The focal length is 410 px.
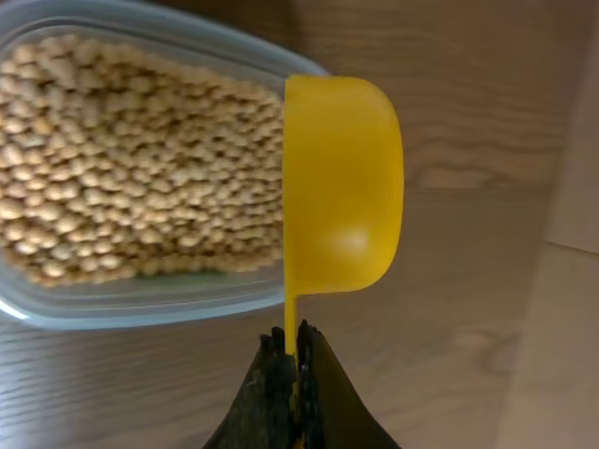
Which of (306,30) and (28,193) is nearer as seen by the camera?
(28,193)

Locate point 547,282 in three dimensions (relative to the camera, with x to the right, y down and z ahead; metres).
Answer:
(0.323, 0.076, 0.541)

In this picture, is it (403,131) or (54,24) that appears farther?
(403,131)

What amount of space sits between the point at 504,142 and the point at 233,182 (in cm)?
33.8

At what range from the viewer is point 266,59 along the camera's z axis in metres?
0.17

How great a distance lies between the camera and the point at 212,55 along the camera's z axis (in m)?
0.17

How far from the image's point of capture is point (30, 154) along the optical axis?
0.448 ft

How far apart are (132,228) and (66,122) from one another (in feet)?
0.16

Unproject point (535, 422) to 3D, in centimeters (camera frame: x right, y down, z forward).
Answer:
(31.9, 26.7, 55.9)

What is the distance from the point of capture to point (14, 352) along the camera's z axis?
199 millimetres

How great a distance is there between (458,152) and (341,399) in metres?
0.36

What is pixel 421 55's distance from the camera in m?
0.33

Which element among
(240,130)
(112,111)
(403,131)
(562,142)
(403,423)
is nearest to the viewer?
(112,111)

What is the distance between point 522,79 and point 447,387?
34.4cm

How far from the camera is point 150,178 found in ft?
0.56

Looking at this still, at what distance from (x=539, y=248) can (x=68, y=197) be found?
0.55 meters

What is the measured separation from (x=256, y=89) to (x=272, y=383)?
154 mm

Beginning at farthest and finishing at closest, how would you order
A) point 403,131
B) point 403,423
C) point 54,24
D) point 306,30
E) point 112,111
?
point 403,423, point 403,131, point 306,30, point 112,111, point 54,24

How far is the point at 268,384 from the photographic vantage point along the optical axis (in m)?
0.07

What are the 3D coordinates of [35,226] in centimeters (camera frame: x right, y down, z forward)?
(-9.7, 0.1, 14.4)

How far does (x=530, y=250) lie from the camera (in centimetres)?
51.9

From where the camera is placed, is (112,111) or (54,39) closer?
(54,39)

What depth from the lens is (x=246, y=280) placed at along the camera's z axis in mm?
202
